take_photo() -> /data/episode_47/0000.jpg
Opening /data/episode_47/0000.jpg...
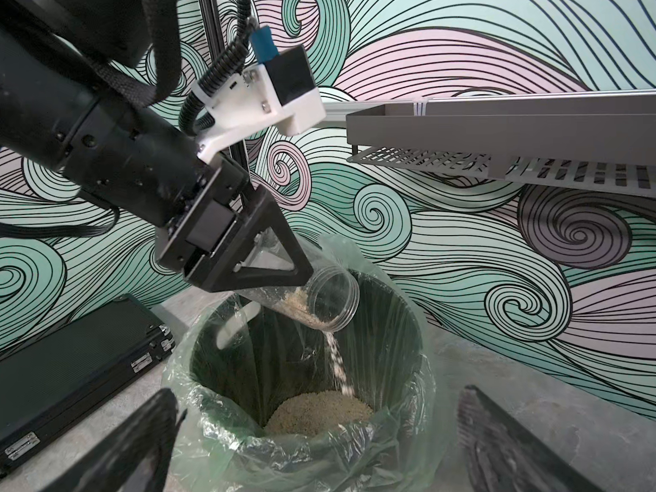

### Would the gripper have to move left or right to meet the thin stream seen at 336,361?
The thin stream seen at 336,361? right.

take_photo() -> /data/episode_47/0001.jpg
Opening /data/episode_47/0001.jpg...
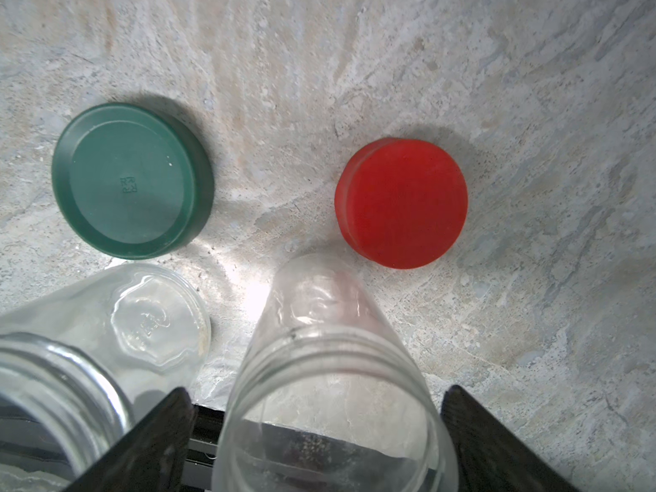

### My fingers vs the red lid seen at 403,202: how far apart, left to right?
Approximately 0.048 m right.

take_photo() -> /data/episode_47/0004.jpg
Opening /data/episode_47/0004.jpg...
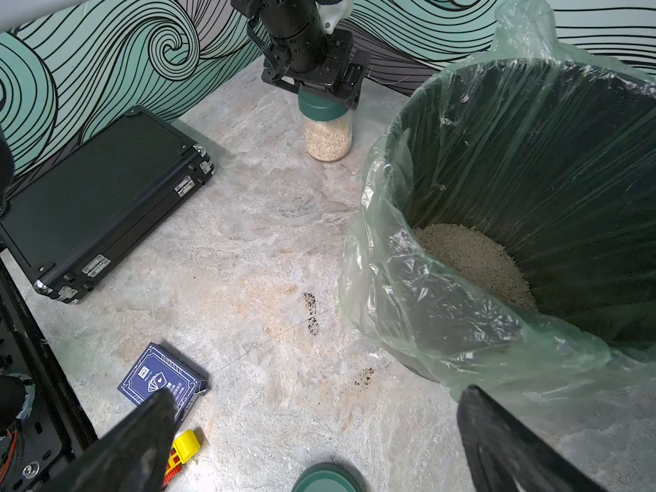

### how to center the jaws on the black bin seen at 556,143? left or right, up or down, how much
Roughly 0.204 m right and 0.048 m up.

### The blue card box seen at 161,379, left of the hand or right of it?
Left, as far as I can tell.

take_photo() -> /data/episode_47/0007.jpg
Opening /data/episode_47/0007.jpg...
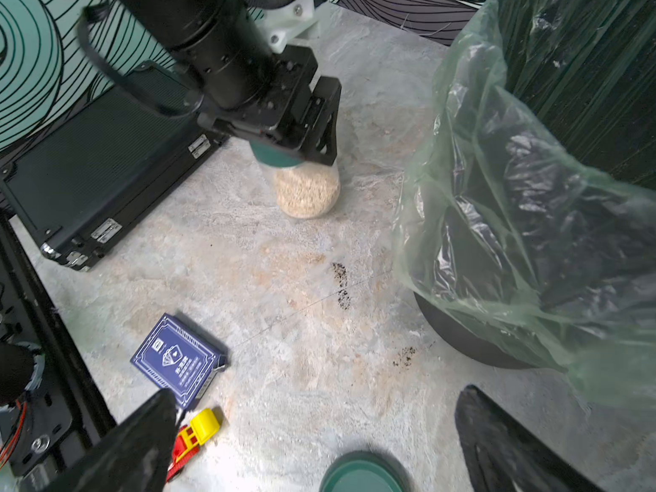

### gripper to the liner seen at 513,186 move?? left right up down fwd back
Move the gripper 0.079 m right, 0.055 m up and 0.047 m forward.

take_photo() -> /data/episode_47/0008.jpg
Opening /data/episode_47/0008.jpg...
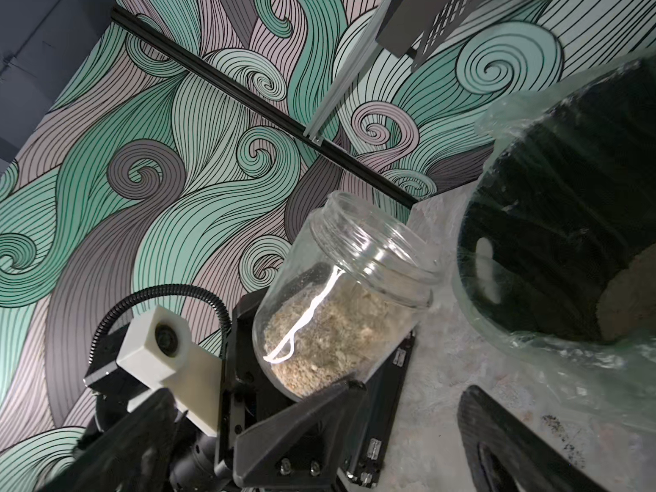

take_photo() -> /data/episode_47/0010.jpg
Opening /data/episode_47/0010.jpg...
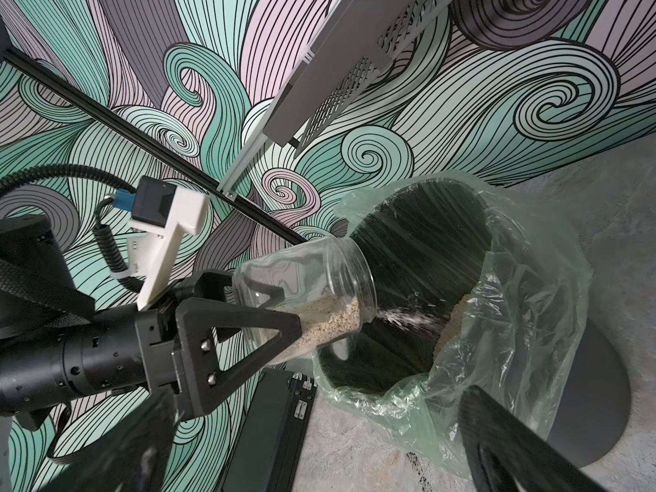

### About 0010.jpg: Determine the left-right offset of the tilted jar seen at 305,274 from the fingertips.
My estimate is 0.006 m left.

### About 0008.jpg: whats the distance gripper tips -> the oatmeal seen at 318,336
0.062 m from the fingertips.

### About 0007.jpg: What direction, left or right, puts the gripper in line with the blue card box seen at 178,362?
That's left.

